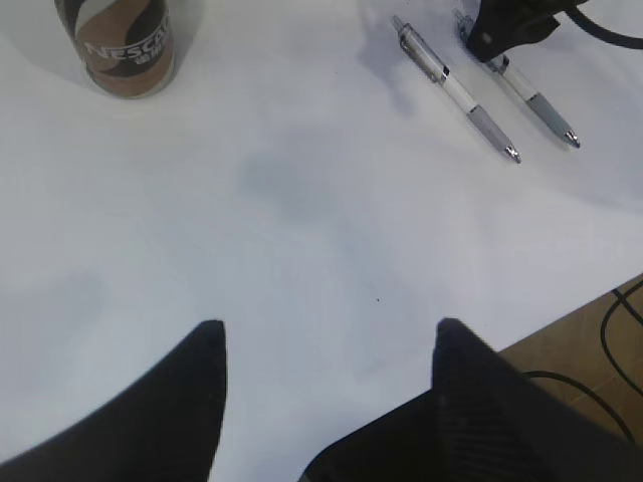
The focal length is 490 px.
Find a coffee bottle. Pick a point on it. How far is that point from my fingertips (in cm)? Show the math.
Where the fingertips would meet: pixel (330, 355), depth: about 12.0 cm
Coffee bottle: pixel (125, 45), depth: about 27.2 cm
Ahead = object depth - fingertip depth = 27.2 - 12.0 = 15.2 cm
Right of the fingertips: about -10.9 cm
Down from the fingertips: about -13.0 cm
Total distance = sqrt(ahead^2 + right^2 + down^2) = sqrt(15.2^2 + (-10.9)^2 + (-13.0)^2) = 22.8 cm
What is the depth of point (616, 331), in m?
1.21
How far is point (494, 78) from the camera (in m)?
0.40
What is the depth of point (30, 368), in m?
0.29
